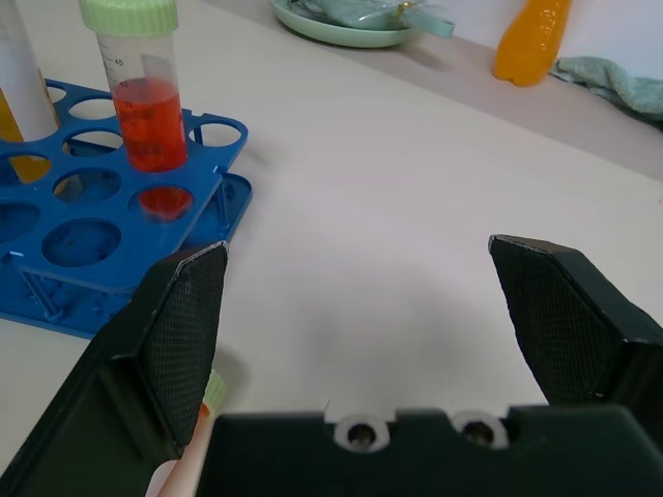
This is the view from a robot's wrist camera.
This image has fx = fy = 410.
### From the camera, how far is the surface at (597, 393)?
65 mm

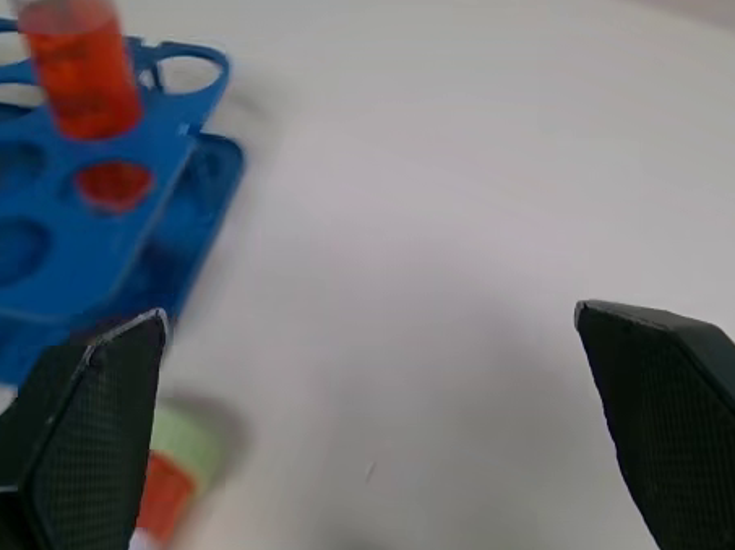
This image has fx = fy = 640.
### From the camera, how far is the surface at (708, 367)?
75 mm

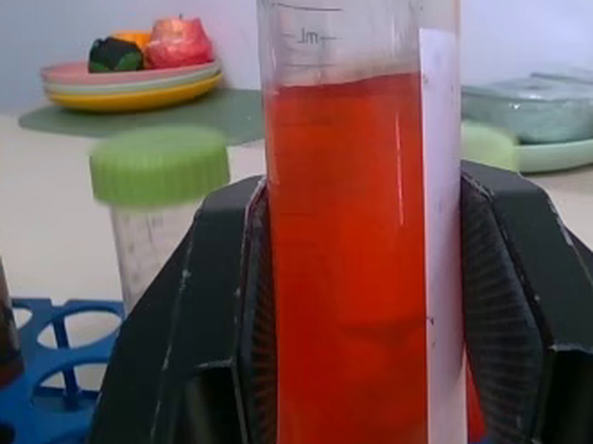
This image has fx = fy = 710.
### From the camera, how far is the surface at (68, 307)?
252 mm

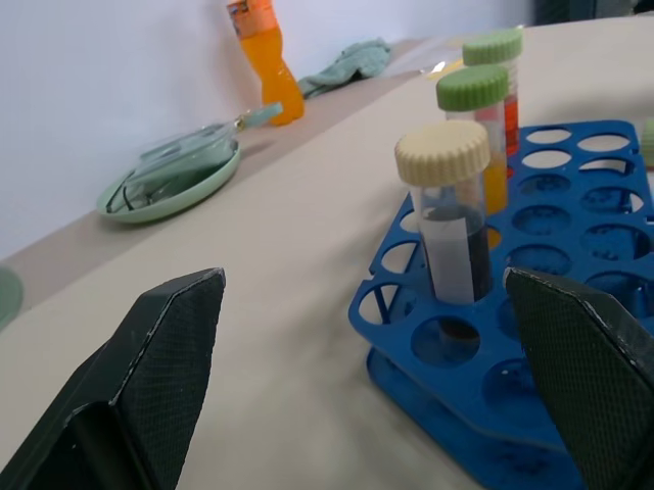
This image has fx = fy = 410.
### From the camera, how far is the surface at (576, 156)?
243 mm

